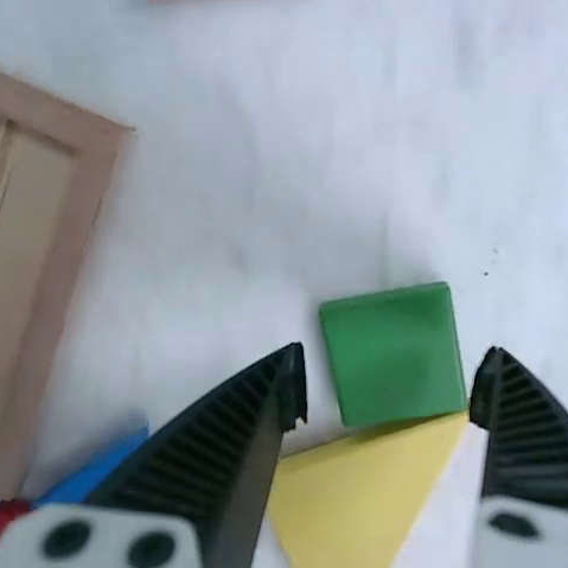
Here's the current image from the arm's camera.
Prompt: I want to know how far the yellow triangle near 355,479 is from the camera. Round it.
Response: Roughly 16cm.

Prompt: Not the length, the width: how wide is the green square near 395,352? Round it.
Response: Best guess: 4cm.

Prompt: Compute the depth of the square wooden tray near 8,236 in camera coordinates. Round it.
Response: That's 16cm.

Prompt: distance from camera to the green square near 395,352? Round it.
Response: It's roughly 15cm from the lens.

